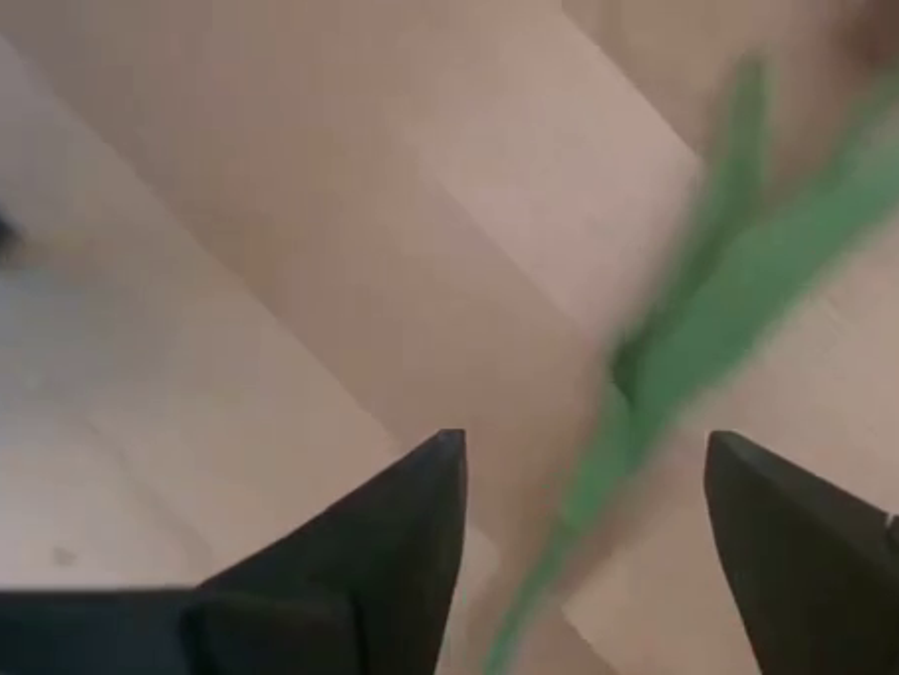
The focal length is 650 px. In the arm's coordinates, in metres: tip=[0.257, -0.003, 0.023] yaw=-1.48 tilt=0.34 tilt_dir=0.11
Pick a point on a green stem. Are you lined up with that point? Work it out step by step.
Green stem: at (689, 360)
Going straight down, the gripper lands at: (577, 433)
Offset right in the image ≈ 0.025 m
Offset up in the image ≈ 0.016 m
Image right, in the arm's axes = (cos(yaw), sin(yaw)) = (cos(-1.48), sin(-1.48)) = (0.091, -0.996)
Image up, in the arm's axes = (-sin(yaw), cos(yaw)) = (0.996, 0.091)
Move = offset right × image right + offset up × image up = 0.025 × (0.091, -0.996) + 0.016 × (0.996, 0.091) = (0.018, -0.023) m
Goal = tip + move = (0.257, -0.003) + (0.018, -0.023) = (0.275, -0.026) m
Distance to move = √(0.018² + (-0.023)²) = 0.029 m
Lined up (within 0.02 m)? 0.029 ≥ 0.02, so no
